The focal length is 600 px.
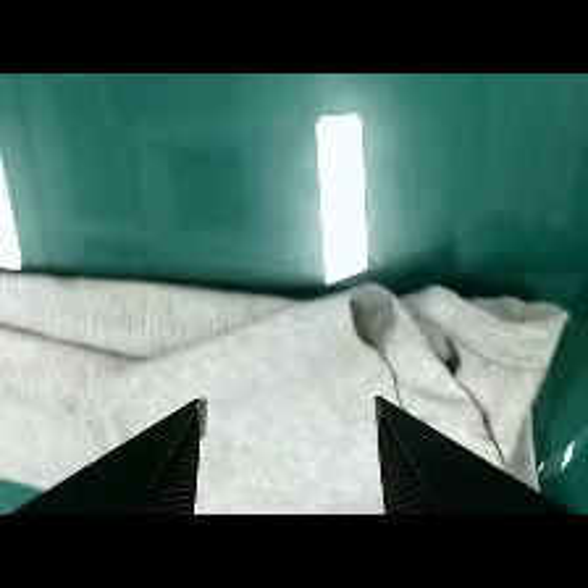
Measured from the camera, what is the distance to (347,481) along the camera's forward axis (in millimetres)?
270

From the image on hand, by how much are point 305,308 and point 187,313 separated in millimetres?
67

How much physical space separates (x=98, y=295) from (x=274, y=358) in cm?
10.9

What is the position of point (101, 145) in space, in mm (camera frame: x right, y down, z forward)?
(-74, -87, 289)

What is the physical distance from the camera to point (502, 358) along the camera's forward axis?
0.216m

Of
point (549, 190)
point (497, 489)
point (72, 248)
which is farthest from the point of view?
point (72, 248)

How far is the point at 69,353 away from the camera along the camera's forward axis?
0.340m

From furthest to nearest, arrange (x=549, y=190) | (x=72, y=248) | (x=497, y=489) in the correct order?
(x=72, y=248), (x=549, y=190), (x=497, y=489)

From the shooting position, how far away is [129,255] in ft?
0.990

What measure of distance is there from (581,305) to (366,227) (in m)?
0.083

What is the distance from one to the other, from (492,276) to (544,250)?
20mm

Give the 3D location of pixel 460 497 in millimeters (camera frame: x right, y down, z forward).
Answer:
(36, 30, 106)

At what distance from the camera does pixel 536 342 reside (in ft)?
0.686

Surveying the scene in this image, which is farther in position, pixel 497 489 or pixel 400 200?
pixel 400 200

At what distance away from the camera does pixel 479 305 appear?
8.74 inches

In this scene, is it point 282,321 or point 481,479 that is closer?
point 481,479

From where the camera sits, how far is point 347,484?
27.0 cm

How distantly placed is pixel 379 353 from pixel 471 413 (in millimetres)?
41

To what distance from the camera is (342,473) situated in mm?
270

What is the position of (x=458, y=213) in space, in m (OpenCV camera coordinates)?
(0.075, -0.042, 0.224)

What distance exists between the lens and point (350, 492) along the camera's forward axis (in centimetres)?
27.1

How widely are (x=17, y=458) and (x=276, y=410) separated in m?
0.213
